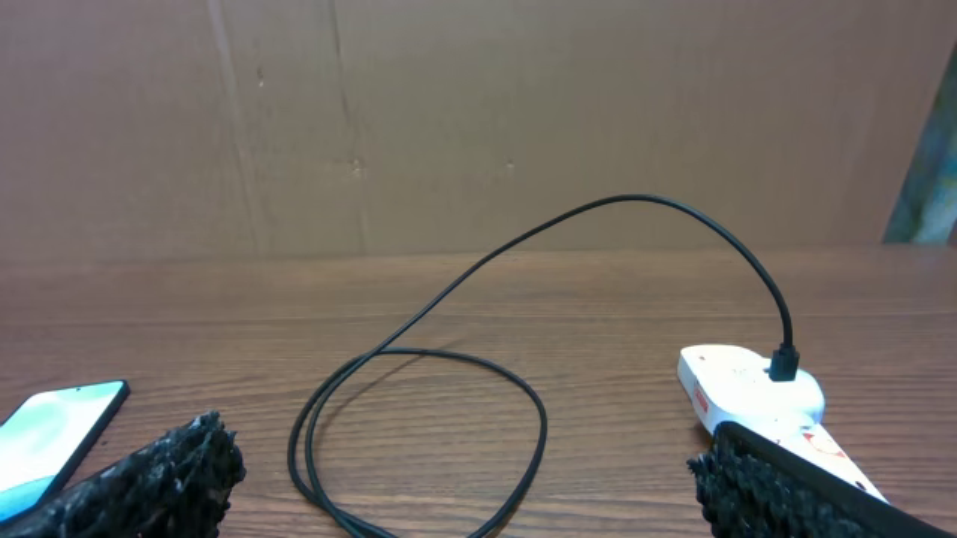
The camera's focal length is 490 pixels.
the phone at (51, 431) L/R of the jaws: left
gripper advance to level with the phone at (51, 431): 20.0 cm
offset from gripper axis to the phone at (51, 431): 31.5 cm left, 18.8 cm down
